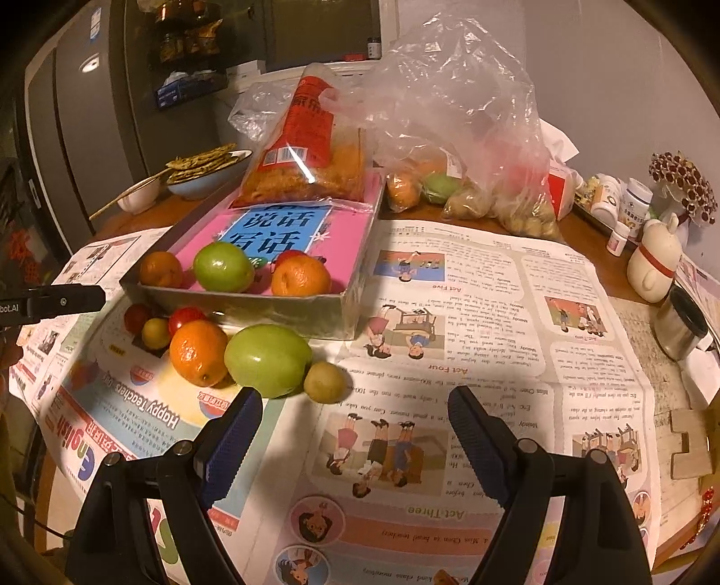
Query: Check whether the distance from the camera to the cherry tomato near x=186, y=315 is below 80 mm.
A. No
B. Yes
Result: A
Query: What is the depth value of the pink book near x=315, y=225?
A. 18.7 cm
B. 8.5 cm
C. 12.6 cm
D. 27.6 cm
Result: D
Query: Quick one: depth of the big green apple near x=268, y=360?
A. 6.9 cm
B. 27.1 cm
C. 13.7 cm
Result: C
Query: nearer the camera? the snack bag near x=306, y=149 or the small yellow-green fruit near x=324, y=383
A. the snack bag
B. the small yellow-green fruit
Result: B
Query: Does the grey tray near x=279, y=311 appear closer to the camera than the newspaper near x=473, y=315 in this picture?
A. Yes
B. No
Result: A
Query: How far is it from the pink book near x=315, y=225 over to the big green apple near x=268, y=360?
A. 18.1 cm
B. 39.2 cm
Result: A
